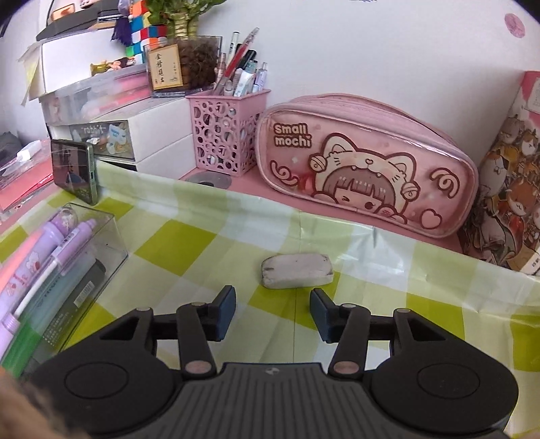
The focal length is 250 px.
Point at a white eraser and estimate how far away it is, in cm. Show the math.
Pixel: (300, 270)
Edges: (261, 273), (332, 268)
Span in the image = √((332 - 261)² + (273 - 268)²) = 71 px
Actual span ≈ 5.1 cm
Depth = focal length · actual span / span in the image = 250 · 5.1 / 71 = 18.0 cm
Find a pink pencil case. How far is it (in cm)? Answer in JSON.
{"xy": [358, 154], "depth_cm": 19.9}
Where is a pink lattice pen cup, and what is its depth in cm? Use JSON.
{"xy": [223, 122], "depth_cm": 25.9}
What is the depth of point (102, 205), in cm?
24.8
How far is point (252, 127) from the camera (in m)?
0.28
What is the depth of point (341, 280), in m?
0.18
